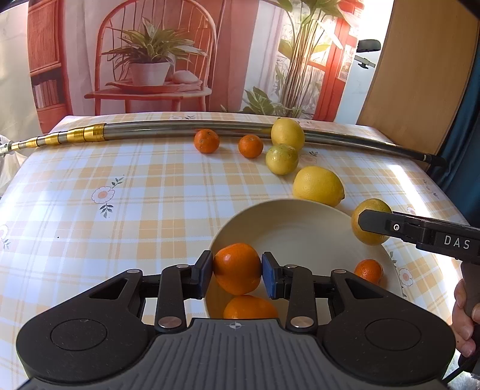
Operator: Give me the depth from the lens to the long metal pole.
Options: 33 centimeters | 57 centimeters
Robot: 33 centimeters
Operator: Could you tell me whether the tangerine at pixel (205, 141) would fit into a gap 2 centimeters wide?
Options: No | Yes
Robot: No
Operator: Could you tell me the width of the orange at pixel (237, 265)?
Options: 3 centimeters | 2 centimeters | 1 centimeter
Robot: 3 centimeters
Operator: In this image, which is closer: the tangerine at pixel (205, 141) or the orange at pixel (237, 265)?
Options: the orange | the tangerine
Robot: the orange
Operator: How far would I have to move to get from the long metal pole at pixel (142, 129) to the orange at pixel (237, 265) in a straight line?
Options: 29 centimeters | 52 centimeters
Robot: 29 centimeters
